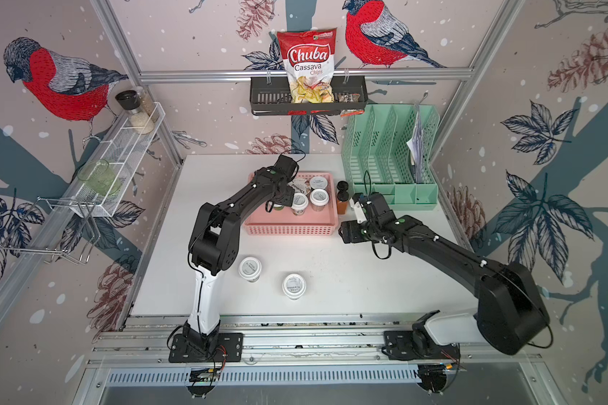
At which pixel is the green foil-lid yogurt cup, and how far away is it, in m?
(317, 182), 1.063 m
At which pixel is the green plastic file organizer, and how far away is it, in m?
(384, 149), 1.141 m
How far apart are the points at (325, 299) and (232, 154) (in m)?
0.766
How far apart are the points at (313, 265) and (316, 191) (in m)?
0.276
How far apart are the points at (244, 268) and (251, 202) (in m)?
0.315
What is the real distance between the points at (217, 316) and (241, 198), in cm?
31.4
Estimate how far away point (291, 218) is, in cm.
104.0
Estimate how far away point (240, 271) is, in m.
0.822
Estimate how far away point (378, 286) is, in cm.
87.0
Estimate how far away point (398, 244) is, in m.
0.618
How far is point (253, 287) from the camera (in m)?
0.861
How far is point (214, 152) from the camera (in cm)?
125.5
